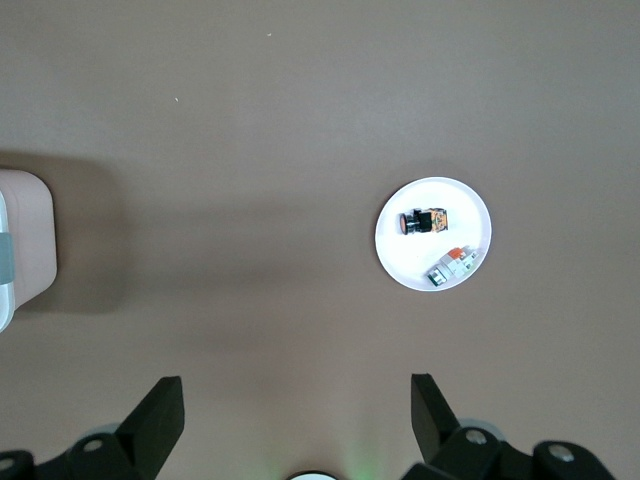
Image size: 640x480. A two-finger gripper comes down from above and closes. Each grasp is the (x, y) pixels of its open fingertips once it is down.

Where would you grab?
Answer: [[420, 201], [424, 236]]

